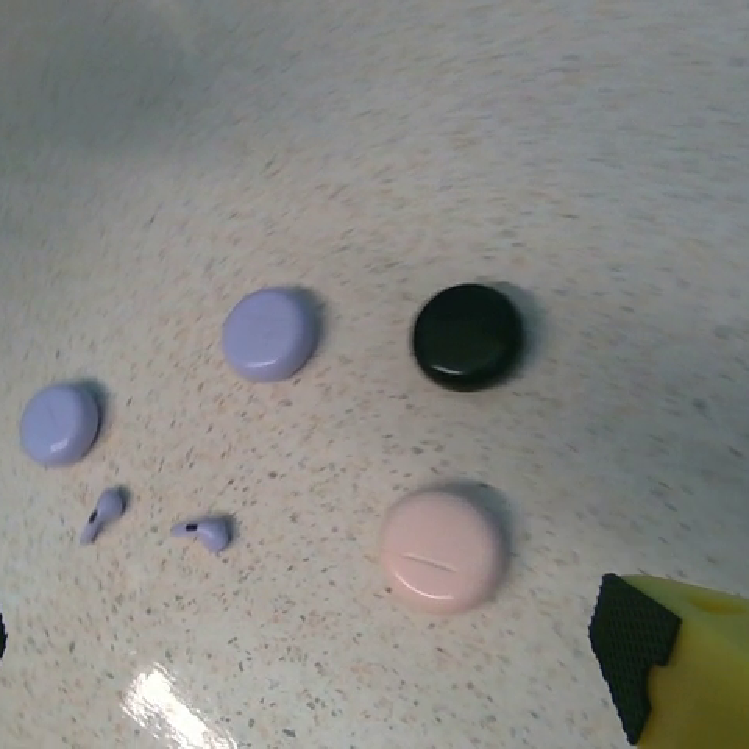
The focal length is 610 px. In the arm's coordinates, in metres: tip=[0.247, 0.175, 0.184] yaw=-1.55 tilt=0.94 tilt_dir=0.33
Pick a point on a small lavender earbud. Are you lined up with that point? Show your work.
Small lavender earbud: pixel (212, 531)
Spot straight below the gripper: (467, 632)
Offset right in the image ≈ -0.109 m
Offset up in the image ≈ 0.046 m
Image right, in the arm's axes = (cos(yaw), sin(yaw)) = (cos(-1.55), sin(-1.55)) = (0.021, -1.000)
Image up, in the arm's axes = (-sin(yaw), cos(yaw)) = (1.000, 0.021)
Move = offset right · image right + offset up · image up = -0.109 · (0.021, -1.000) + 0.046 · (1.000, 0.021) = (0.044, 0.110) m
New position = tip + move = (0.247, 0.175) + (0.044, 0.110) = (0.291, 0.285) m
Distance to move = √(0.044² + 0.110²) = 0.118 m
Lined up (within 0.02 m)? 0.118 ≥ 0.02, so no
